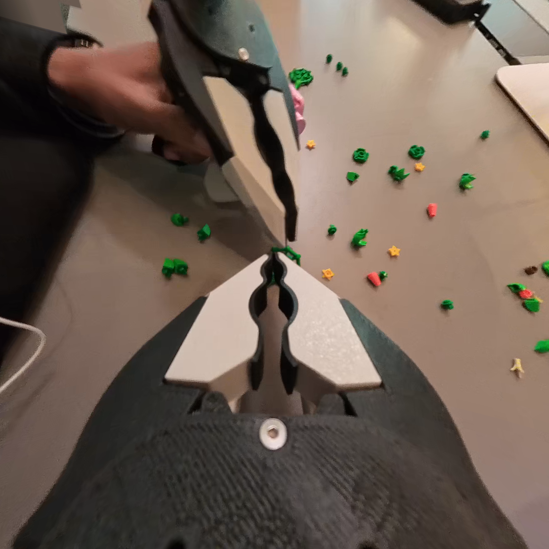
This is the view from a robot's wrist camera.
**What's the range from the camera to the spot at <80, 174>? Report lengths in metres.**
~0.210 m

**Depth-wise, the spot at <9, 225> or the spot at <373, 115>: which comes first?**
the spot at <9, 225>

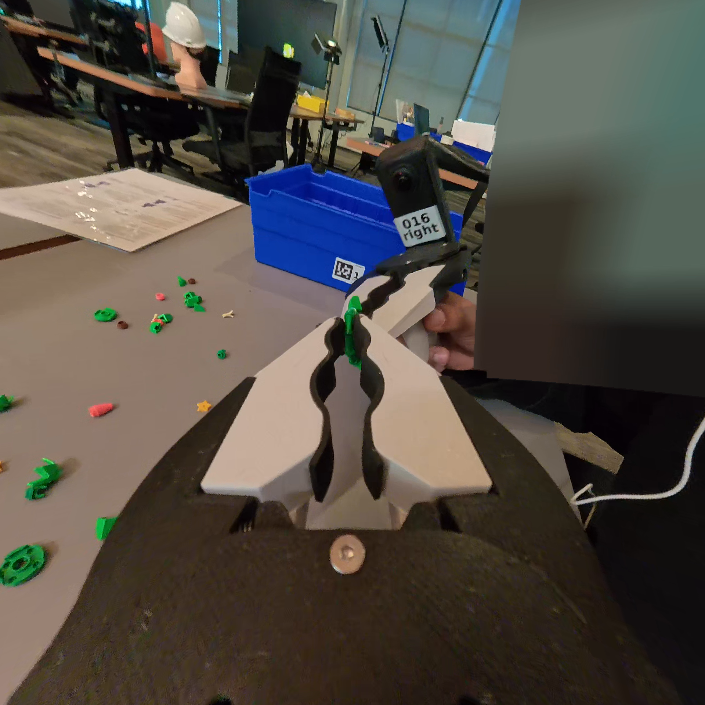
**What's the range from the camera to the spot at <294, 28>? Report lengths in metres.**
~4.404 m

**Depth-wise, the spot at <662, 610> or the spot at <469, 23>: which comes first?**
the spot at <662, 610>

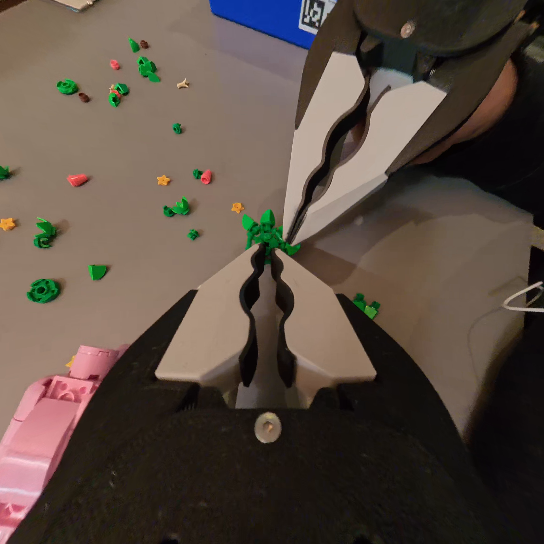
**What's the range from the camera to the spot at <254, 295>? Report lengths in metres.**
~0.099 m

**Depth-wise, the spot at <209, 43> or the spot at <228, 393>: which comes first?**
the spot at <228, 393>

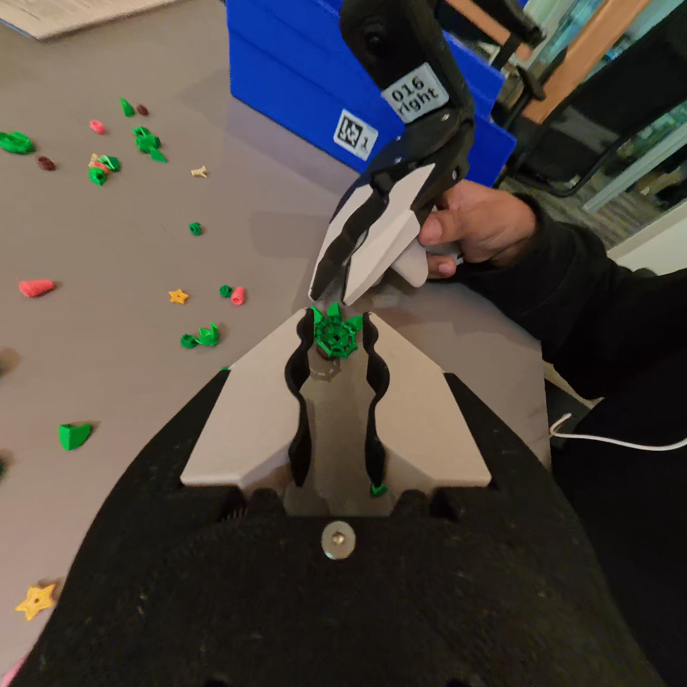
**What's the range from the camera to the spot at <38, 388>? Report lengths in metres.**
~0.133 m

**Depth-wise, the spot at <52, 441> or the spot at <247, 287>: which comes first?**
the spot at <52, 441>

